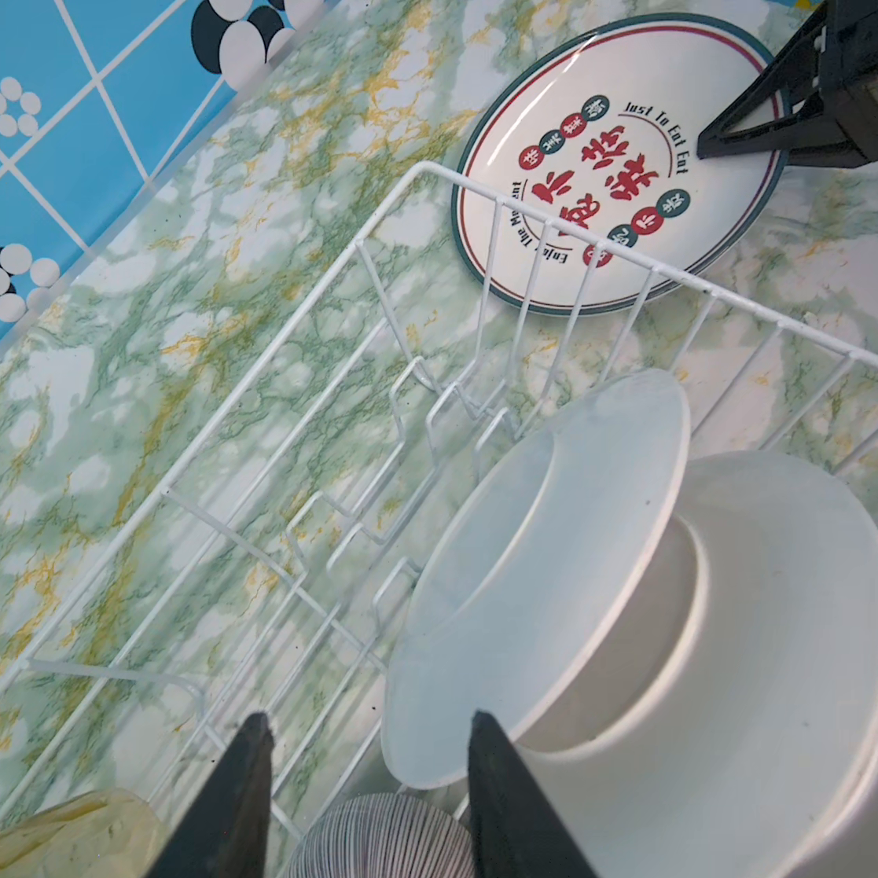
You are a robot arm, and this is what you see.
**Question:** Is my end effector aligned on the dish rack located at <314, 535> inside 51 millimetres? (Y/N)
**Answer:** N

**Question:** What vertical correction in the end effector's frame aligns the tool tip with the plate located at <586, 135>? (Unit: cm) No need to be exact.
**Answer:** The up/down move of the end effector in its own frame that lines it up with the plate located at <586, 135> is 10 centimetres up.

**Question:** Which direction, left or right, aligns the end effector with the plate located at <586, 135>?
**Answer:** Right for the plate located at <586, 135>.

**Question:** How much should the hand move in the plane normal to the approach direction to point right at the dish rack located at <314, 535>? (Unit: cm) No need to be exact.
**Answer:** It's 3 centimetres to the left and 11 centimetres down.

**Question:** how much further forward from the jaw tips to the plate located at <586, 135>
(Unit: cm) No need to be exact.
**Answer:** 37 centimetres more.

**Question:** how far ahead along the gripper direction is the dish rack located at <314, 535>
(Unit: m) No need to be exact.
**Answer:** About 0.21 metres along the axis.

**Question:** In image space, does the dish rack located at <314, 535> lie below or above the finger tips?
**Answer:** In the picture, the dish rack located at <314, 535> is above the finger tips.

